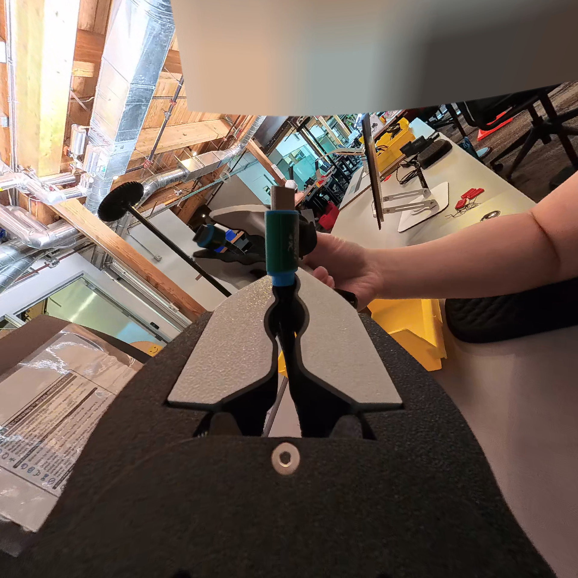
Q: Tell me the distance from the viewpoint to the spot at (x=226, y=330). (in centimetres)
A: 8.6 cm
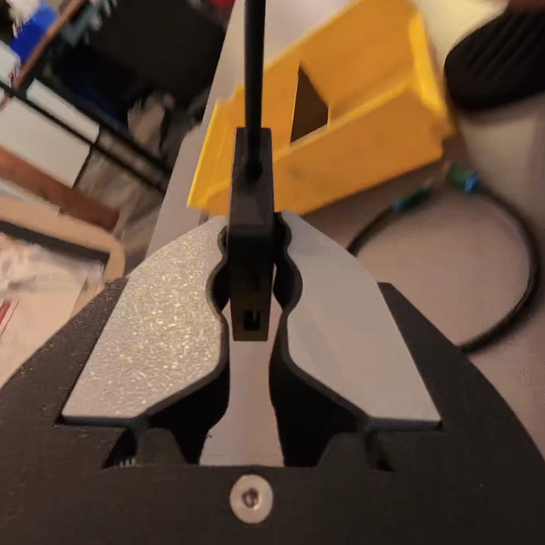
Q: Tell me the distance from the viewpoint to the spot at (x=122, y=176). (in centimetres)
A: 369.6 cm
